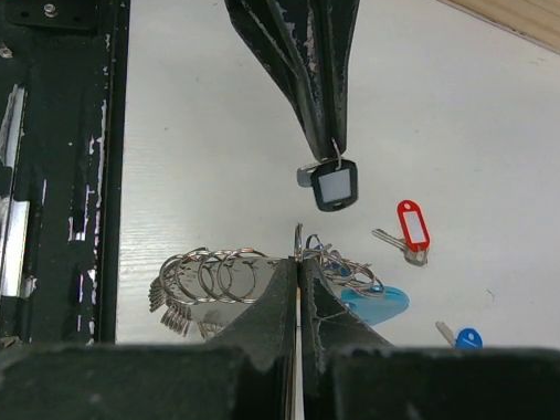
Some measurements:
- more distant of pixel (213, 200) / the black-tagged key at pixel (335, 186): Pixel (213, 200)
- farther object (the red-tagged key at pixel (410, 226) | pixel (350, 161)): The red-tagged key at pixel (410, 226)
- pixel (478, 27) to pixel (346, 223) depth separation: 12.6 cm
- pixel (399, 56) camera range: 44.7 cm
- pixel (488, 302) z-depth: 36.0 cm
